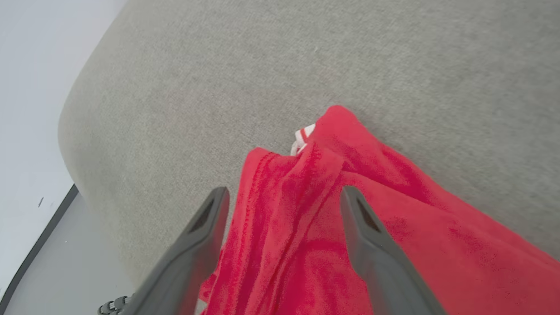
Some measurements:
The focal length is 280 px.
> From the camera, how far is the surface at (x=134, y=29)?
~38.1 cm
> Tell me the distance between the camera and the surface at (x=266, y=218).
~14.6 cm
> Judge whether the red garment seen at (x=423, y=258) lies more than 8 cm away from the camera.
yes
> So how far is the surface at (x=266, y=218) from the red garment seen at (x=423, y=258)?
~7.7 cm
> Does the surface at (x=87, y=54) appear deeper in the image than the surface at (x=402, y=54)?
yes
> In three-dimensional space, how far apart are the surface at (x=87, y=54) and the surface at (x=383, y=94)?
~51.9 cm
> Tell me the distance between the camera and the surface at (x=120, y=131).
~32.7 cm
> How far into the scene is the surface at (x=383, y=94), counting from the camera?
~18.8 cm
